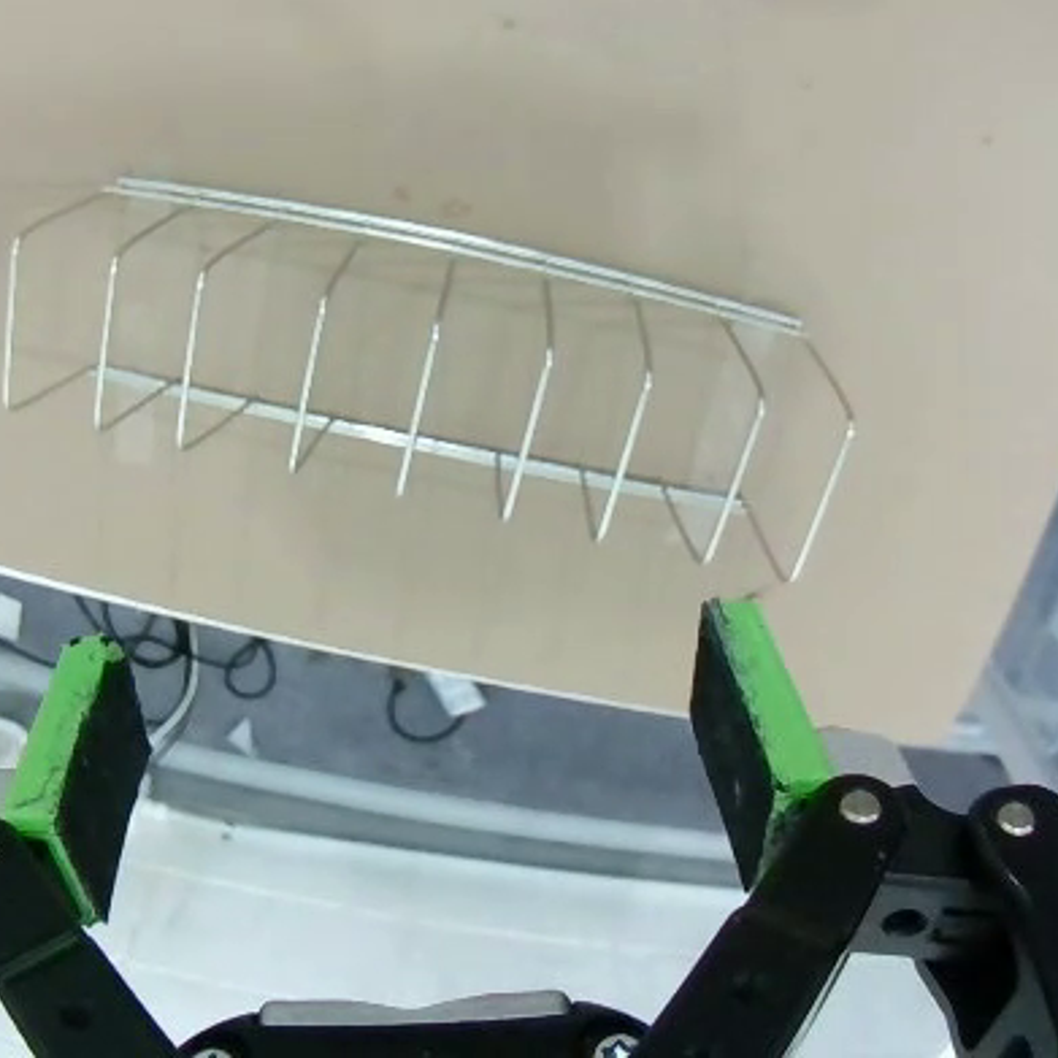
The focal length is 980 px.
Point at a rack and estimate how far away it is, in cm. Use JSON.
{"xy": [412, 339], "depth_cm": 41.9}
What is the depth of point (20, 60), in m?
0.392
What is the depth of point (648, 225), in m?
0.392
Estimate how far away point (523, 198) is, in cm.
39.5
